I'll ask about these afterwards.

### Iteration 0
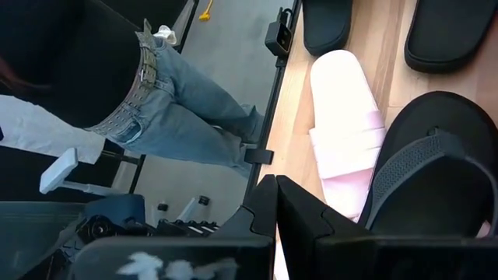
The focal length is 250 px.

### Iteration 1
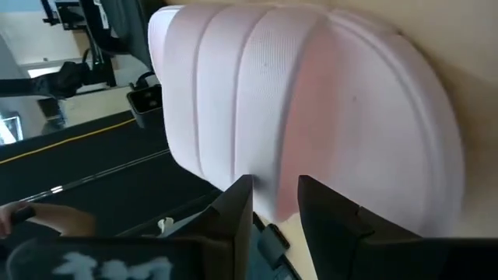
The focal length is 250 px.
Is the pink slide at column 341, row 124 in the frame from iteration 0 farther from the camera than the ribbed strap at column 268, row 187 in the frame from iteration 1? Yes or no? Yes.
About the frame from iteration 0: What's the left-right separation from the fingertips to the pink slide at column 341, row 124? 11.2 centimeters right.
